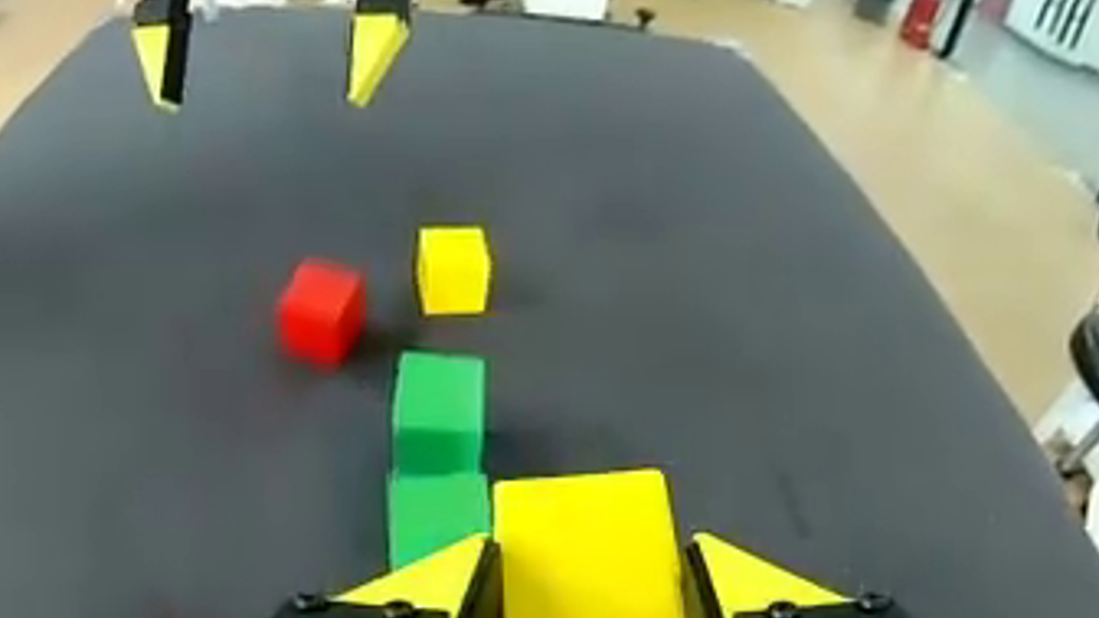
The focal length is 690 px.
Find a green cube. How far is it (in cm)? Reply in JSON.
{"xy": [439, 397], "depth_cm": 21.7}
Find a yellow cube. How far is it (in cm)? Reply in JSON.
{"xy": [453, 266], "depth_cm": 31.5}
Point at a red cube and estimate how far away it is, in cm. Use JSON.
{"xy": [322, 315], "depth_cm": 27.2}
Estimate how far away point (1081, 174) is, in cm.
322.6
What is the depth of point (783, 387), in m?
0.34
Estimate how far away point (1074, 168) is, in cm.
325.0
